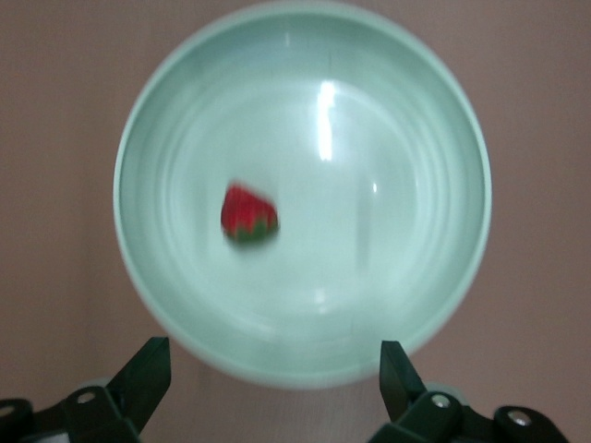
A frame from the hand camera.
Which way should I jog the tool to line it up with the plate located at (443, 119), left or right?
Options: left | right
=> right
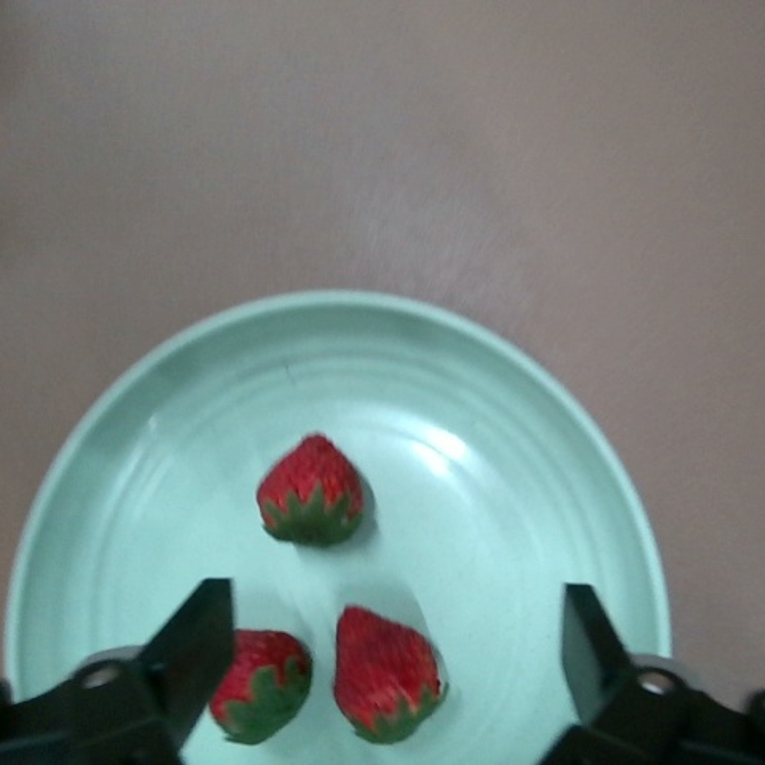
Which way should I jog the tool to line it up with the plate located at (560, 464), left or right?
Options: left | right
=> right
